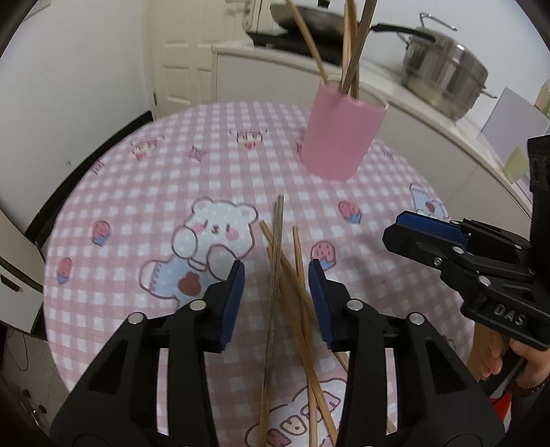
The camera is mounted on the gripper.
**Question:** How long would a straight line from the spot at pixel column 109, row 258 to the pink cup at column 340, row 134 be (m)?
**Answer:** A string stretched from the spot at pixel column 109, row 258 to the pink cup at column 340, row 134 would measure 0.265 m.

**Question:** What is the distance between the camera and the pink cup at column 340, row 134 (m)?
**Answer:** The distance between the lens and the pink cup at column 340, row 134 is 0.205 m.

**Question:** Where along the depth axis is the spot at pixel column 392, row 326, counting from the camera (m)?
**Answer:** The photo places the spot at pixel column 392, row 326 at a depth of 0.069 m.

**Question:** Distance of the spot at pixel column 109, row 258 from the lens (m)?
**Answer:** The camera is separated from the spot at pixel column 109, row 258 by 0.155 m.

